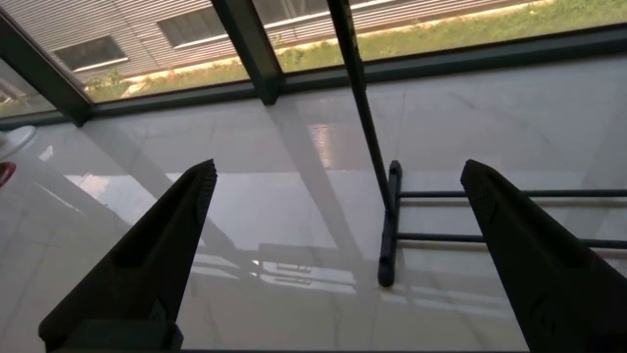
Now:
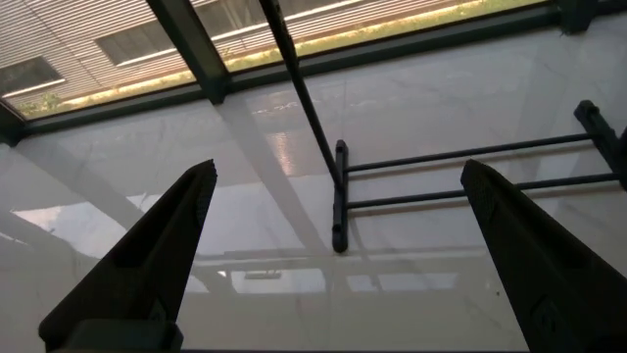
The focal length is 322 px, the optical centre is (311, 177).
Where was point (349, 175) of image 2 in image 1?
[401, 200]
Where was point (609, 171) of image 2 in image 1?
out of view
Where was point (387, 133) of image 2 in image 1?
[447, 159]
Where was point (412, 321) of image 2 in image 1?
out of view
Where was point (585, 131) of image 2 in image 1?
out of view
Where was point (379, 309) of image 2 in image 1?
out of view
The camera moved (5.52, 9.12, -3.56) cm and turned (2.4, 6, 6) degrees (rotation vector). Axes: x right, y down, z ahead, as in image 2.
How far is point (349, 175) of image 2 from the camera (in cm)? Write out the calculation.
In image 1: (401, 200)
Lens distortion: small
Corrected for the turn = (401, 200) rotated by (-2.4, -6, -6) degrees = (368, 205)
Shift in y = 205 − 175 = 30 px
Pixels from centre = 205 − 177 = 28 px
Depth = (focal length × move down − pixels from centre × move ahead) / shift = (322 × 9.12 − 28 × (-3.56)) / 30 = (2936.64 − (-99.68)) / 30 = 3036.32 / 30 = 101.2 cm
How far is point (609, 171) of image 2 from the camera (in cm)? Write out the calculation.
In image 1: out of view, so can't triangulate
Estimated depth ≈ 77.1 cm
